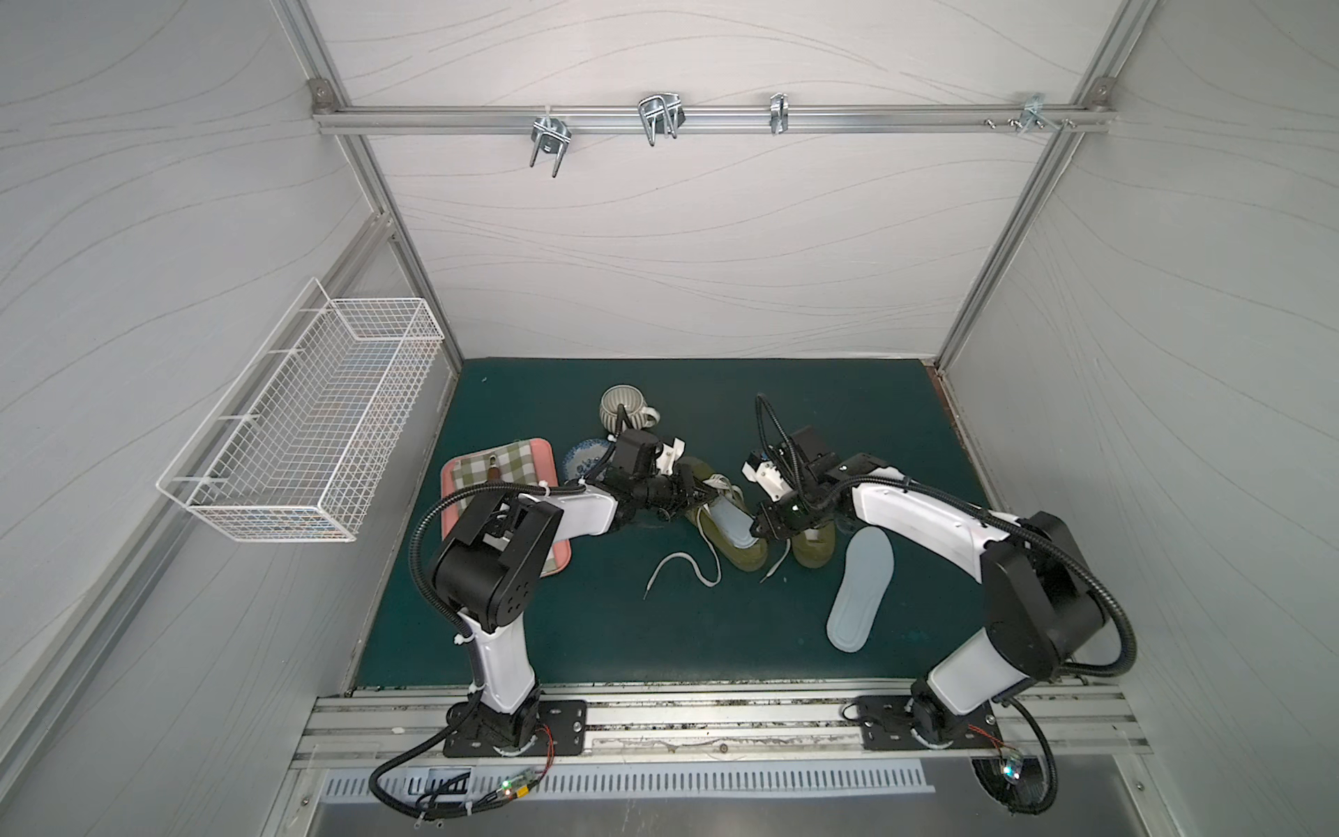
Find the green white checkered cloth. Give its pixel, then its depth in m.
(517, 464), 1.037 m
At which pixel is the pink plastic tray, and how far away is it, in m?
(544, 453), 1.063 m
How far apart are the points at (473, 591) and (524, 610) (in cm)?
6.1
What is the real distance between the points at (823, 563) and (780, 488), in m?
0.18
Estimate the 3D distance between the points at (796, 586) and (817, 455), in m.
0.30
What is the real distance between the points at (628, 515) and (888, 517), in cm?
36.0
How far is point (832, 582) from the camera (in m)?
0.89
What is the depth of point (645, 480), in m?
0.83
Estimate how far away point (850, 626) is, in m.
0.84
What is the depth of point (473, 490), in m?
0.50
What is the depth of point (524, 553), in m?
0.50
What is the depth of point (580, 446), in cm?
101.8
